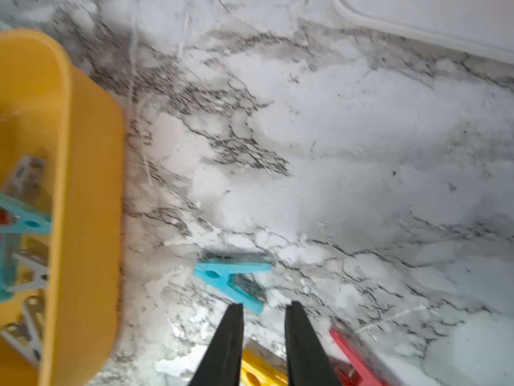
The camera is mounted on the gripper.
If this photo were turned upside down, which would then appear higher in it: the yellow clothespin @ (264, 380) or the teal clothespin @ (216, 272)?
The yellow clothespin
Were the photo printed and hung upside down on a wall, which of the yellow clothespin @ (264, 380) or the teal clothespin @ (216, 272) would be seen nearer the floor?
The teal clothespin
